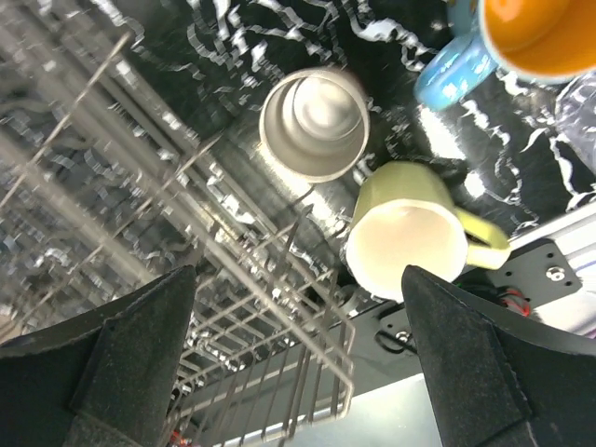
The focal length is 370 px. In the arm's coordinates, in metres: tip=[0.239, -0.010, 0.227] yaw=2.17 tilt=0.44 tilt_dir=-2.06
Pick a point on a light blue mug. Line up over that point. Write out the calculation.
Light blue mug: at (460, 67)
Where the gripper would land: (339, 166)
Offset right in the picture ≈ 0.068 m
Offset up in the picture ≈ 0.072 m
Picture right, in the arm's axes = (cos(yaw), sin(yaw)) = (cos(2.17), sin(2.17)) = (-0.564, 0.826)
Picture up, in the arm's axes = (-sin(yaw), cos(yaw)) = (-0.826, -0.564)
Move = offset right × picture right + offset up × picture up = 0.068 × (-0.564, 0.826) + 0.072 × (-0.826, -0.564) = (-0.098, 0.016) m
Target = tip + move = (0.239, -0.010) + (-0.098, 0.016) = (0.141, 0.006) m
Distance to move = √((-0.098)² + 0.016²) = 0.099 m
Lined up to begin with (within 0.02 m)? 0.099 ≥ 0.02, so no
